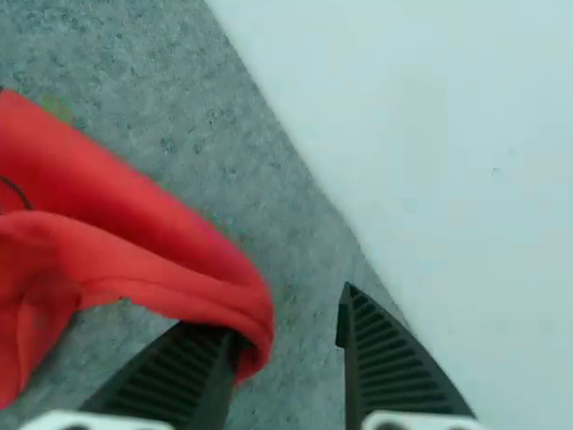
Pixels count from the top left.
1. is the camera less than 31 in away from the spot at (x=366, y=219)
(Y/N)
Y
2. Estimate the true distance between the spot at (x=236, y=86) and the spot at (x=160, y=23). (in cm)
It's about 6.0 cm.
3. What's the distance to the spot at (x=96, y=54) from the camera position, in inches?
Approximately 9.4 in.
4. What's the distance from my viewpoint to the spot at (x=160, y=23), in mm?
The spot at (x=160, y=23) sits about 266 mm away.
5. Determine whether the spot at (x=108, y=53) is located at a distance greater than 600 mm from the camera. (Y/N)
N
